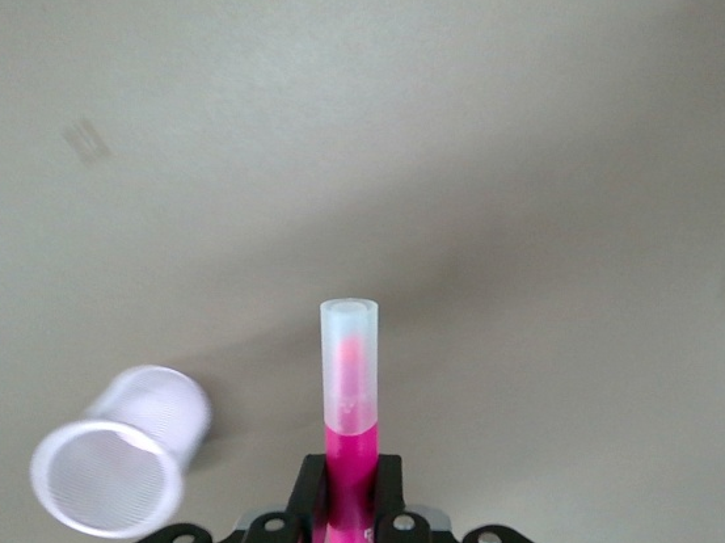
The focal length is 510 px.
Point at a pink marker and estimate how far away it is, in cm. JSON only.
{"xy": [348, 319], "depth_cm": 13.6}
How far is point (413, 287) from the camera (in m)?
0.412
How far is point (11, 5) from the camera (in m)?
0.334
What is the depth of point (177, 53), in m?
0.350
